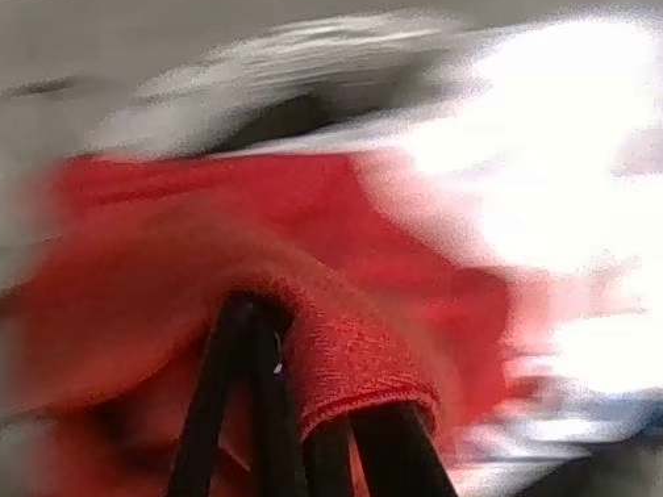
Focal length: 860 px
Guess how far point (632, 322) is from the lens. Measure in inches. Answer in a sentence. In camera coordinates, point (632, 322) has a depth of 18.1 in.
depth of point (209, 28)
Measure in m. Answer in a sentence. The distance between the lens and point (209, 28) is 0.846 m.
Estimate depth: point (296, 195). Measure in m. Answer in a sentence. The camera is separated from point (296, 195) by 0.439 m.
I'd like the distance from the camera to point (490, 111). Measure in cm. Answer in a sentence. The camera sees point (490, 111) at a depth of 47.3 cm.
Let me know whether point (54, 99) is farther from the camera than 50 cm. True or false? true
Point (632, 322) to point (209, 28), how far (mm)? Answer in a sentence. A straight line from point (632, 322) to point (209, 28) would be 534 mm long.
